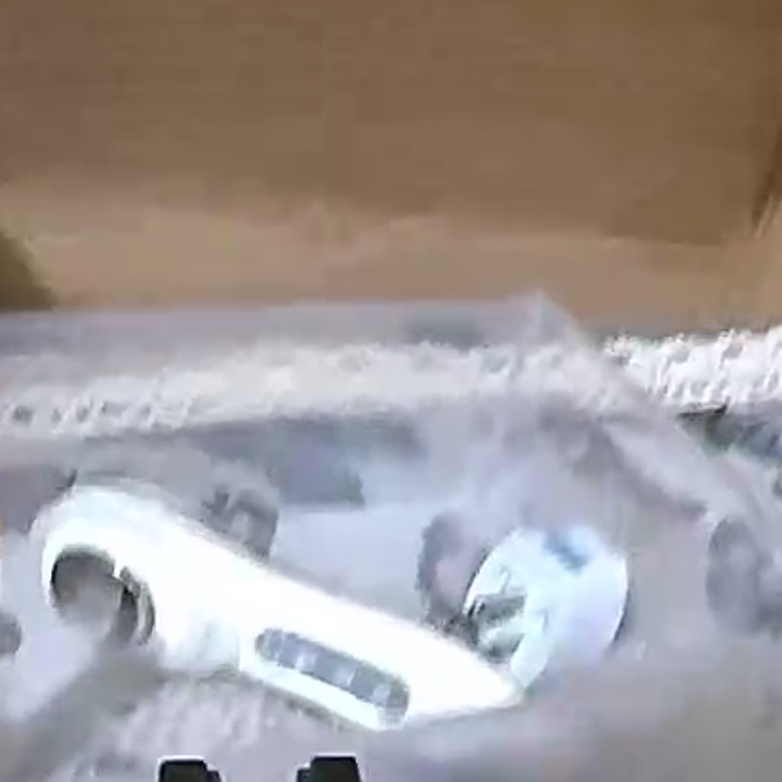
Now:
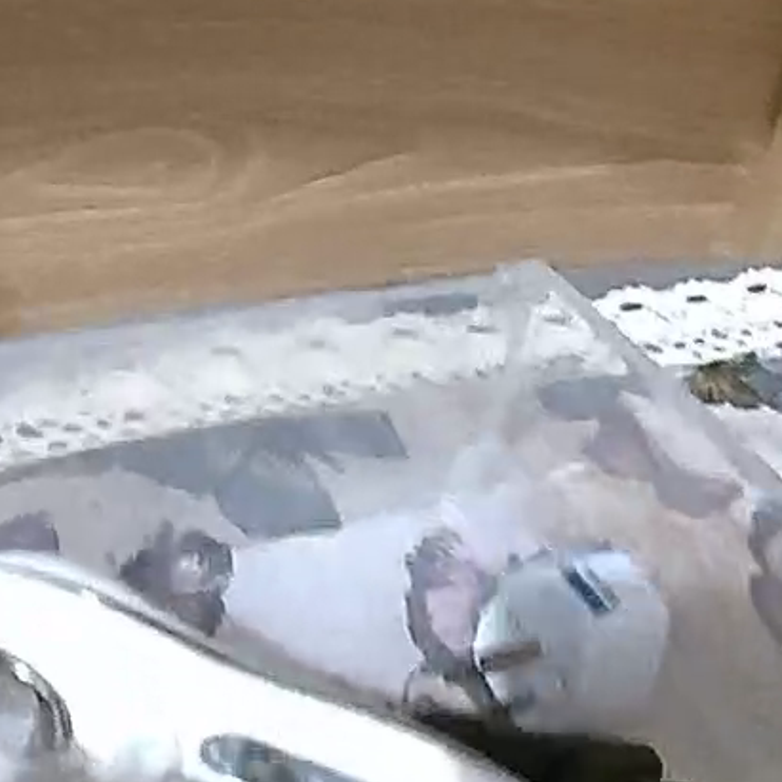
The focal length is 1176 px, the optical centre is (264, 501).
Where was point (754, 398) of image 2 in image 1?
[723, 443]
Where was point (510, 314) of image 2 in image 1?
[520, 343]
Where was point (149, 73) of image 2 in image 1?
[231, 122]
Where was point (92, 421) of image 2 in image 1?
[163, 406]
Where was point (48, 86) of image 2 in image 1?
[146, 125]
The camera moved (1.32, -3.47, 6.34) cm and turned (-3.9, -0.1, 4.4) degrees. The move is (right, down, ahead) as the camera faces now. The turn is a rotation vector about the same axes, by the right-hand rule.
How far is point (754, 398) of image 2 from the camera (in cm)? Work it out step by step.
Same point in image 1: (723, 443)
Lens distortion: too large to triangulate
Depth ~ 40.5 cm
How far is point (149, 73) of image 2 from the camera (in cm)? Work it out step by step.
Same point in image 1: (231, 122)
Lens distortion: too large to triangulate
Depth ~ 36.4 cm
